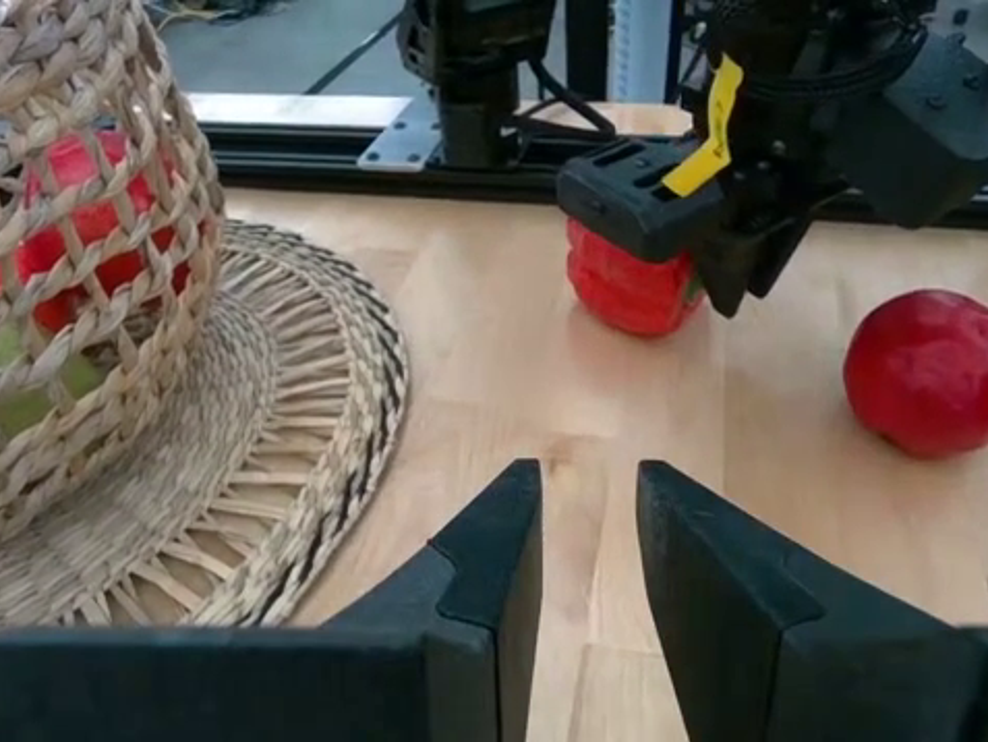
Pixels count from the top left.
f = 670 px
1. How far left or right, up or down, and forward or back must the fingertips move to reach the basket at [34, 173], in meters? Return JSON. Count right and down and forward as positive.
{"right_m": -0.150, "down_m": -0.046, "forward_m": 0.102}
2. Moving forward 0.087 meters along where it's aimed, does the hand stay short of the red apple at [933, 365]? Return JSON.
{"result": true}
3. The red apple at [933, 365], relative to the gripper: left side or right side? Return JSON.
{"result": "right"}
